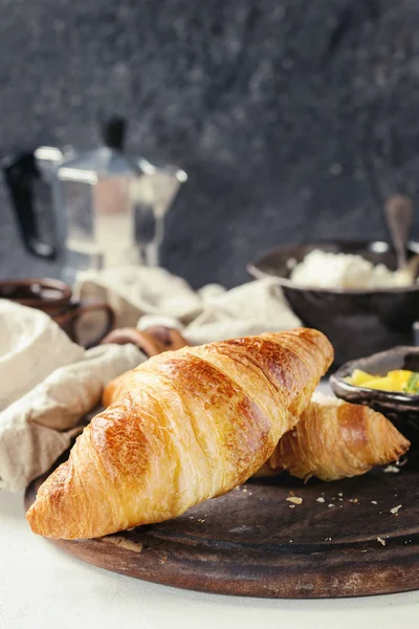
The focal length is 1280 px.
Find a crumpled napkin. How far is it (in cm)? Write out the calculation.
Location: (189, 304)
Endpoints: (75, 287), (298, 319)
Apparent size = sqrt((298 - 75)^2 + (319 - 287)^2) = 225 px
Actual size ≈ 16.8 cm
Depth = focal length * actual size / apparent size = 1280 * 16.8 / 225 = 95.6 cm
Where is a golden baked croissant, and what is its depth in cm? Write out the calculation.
Location: (181, 433)
Endpoints: (32, 527), (328, 341)
Apparent size = sqrt((328 - 32)^2 + (527 - 341)^2) = 350 px
Actual size ≈ 17.8 cm
Depth = focal length * actual size / apparent size = 1280 * 17.8 / 350 = 65.1 cm
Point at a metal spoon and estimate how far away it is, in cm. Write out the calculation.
Location: (399, 225)
Endpoints: (398, 194), (401, 268)
Apparent size = sqrt((401 - 398)^2 + (268 - 194)^2) = 74 px
Actual size ≈ 5.8 cm
Depth = focal length * actual size / apparent size = 1280 * 5.8 / 74 = 100.3 cm
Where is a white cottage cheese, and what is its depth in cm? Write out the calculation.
Location: (346, 273)
Endpoints: (293, 268), (411, 278)
Apparent size = sqrt((411 - 293)^2 + (278 - 268)^2) = 118 px
Actual size ≈ 8.6 cm
Depth = focal length * actual size / apparent size = 1280 * 8.6 / 118 = 93.3 cm
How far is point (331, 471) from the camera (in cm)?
70.4
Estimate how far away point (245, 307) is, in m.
0.952
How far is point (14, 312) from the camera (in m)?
0.826
